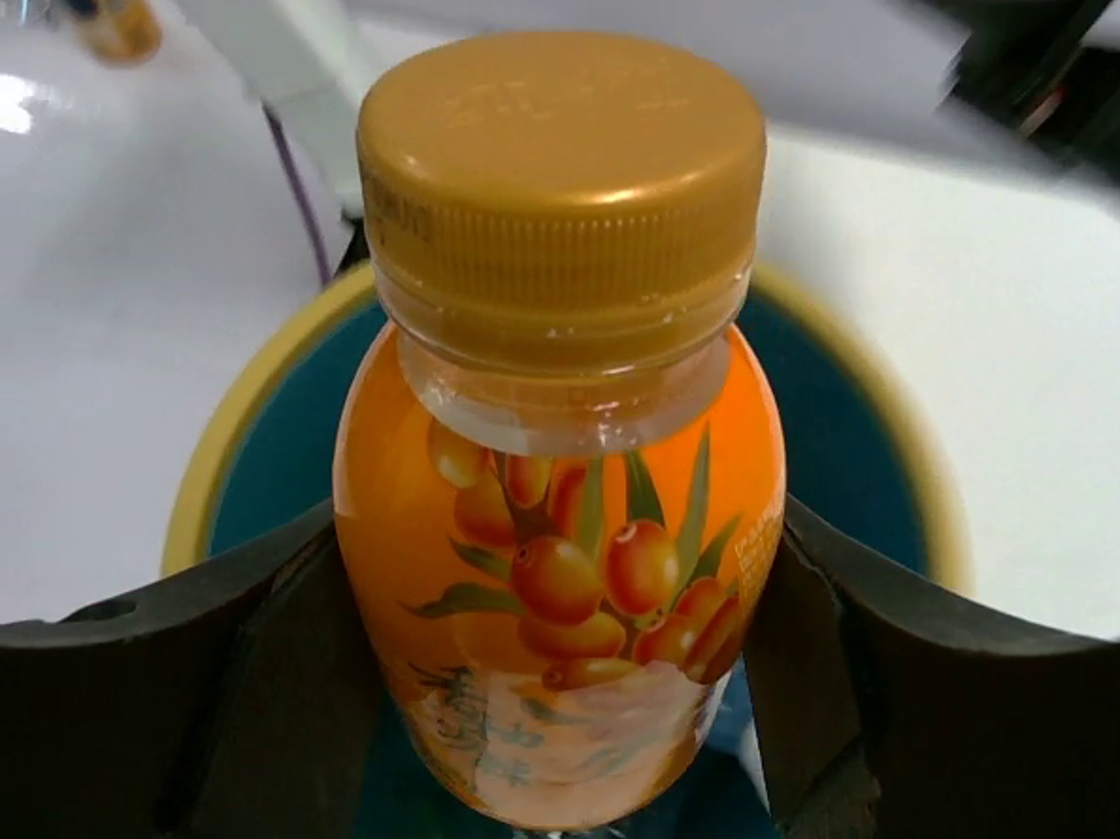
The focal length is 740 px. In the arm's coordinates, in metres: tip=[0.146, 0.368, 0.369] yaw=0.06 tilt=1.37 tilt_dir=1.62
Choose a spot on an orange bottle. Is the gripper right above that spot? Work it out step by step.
Orange bottle: pixel (557, 500)
Where the gripper would land: (572, 479)
Error right in the image ≈ -0.005 m
Error up in the image ≈ -0.027 m
Image right, in the arm's axes = (cos(yaw), sin(yaw)) = (cos(0.06), sin(0.06)) = (0.998, 0.060)
Image up, in the arm's axes = (-sin(yaw), cos(yaw)) = (-0.060, 0.998)
Move = error right * image right + error up * image up = -0.005 * (0.998, 0.060) + (-0.027) * (-0.060, 0.998) = (-0.003, -0.027) m
Target = tip + move = (0.146, 0.368) + (-0.003, -0.027) = (0.143, 0.341) m
Length of the move = sqrt((-0.003)^2 + (-0.027)^2) = 0.027 m
Lined up (within 0.02 m)? 0.027 >= 0.02, so no
